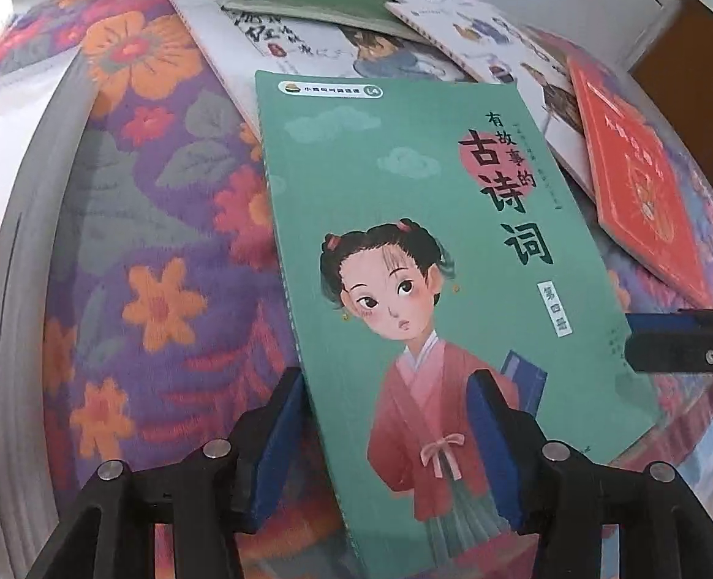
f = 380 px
Give the depth of the spot at pixel (523, 202) relative to the camera. Report lengths in inches. Format: JSON
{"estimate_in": 6.9}
Where along the depth axis is the spot at pixel (592, 133), counting from the camera in inches? Format: JSON
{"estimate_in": 9.0}
Along the viewing direction, how far away is the spot at pixel (168, 193) in inches? Format: JSON
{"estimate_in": 5.2}
How far back from the lens is the spot at pixel (352, 48) in inches? Format: JSON
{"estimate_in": 8.3}
